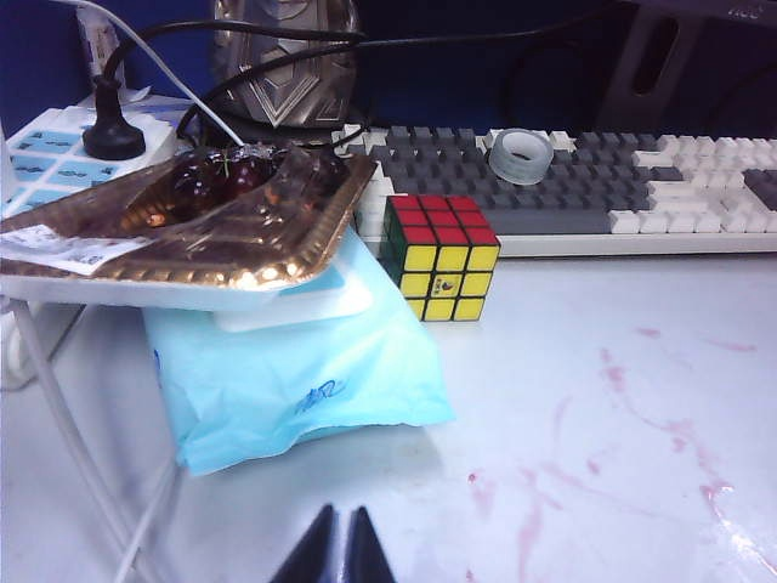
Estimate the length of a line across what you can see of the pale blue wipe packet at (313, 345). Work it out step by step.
Physical size ≈ 11.6 cm
Endpoints: (160, 383), (416, 320)
Apparent size = √((416 - 160)² + (383 - 320)²) = 264 px
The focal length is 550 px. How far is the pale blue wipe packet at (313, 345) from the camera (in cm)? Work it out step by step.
Distance = focal length × physical size / apparent size = 550 × 11.6 / 264 = 24.2 cm
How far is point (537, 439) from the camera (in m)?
0.281
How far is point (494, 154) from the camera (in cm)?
43.9
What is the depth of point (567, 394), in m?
0.309
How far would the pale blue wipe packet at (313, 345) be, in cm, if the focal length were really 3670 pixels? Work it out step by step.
Distance = focal length × physical size / apparent size = 3670 × 11.6 / 264 = 161.3 cm
